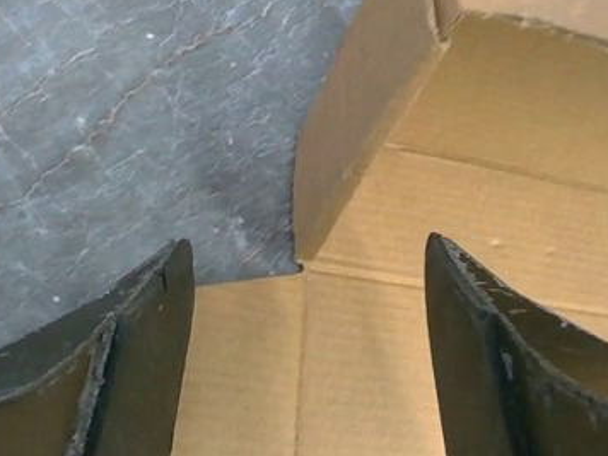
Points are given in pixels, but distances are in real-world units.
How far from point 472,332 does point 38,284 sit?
132 mm

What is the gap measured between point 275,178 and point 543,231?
103mm

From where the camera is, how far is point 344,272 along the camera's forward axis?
0.711 ft

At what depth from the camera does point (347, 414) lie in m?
0.20

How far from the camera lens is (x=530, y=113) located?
21.2cm

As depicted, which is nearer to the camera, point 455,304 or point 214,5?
point 455,304

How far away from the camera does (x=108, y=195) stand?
0.20m

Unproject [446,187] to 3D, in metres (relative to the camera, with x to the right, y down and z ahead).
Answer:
(0.051, -0.015, 0.239)

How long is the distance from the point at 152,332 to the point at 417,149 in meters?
0.15

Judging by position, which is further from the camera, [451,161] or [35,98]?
[451,161]

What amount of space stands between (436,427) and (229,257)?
3.24 inches

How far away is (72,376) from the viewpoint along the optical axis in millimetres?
79

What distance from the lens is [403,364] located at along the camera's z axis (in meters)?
0.21

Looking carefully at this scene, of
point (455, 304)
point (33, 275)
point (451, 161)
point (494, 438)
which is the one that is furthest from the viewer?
point (451, 161)

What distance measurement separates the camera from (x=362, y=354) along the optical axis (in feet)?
0.69

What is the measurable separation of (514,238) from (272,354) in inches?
3.94

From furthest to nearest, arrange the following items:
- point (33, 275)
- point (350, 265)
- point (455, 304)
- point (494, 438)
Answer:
point (350, 265) > point (33, 275) > point (455, 304) > point (494, 438)

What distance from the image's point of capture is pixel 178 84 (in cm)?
21.9

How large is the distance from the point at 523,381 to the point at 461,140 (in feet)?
0.54

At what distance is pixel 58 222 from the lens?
0.637 ft

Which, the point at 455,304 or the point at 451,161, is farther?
the point at 451,161

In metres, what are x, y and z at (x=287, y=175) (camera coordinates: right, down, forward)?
(-0.005, -0.018, 0.222)

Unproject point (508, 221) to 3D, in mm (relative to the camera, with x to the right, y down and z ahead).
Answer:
(74, -3, 243)
